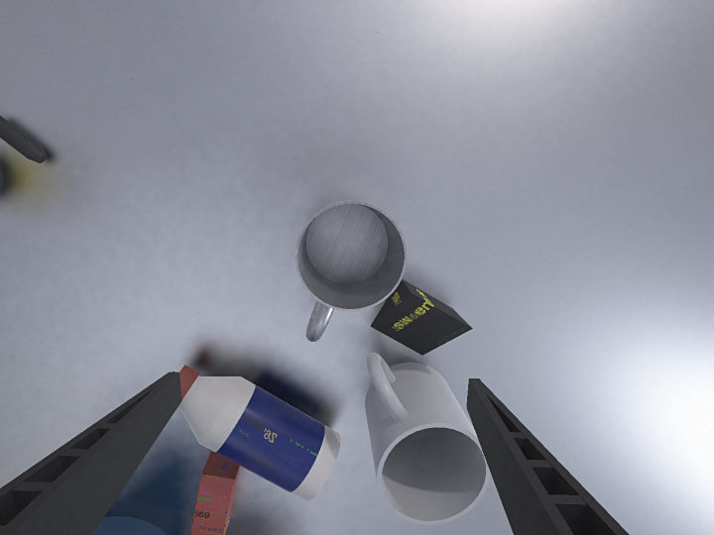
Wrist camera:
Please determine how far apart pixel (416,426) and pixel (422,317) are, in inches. 3.1
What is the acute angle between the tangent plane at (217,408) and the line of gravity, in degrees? 50
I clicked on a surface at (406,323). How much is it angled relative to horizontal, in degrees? 46
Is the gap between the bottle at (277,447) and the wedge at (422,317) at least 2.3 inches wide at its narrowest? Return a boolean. True
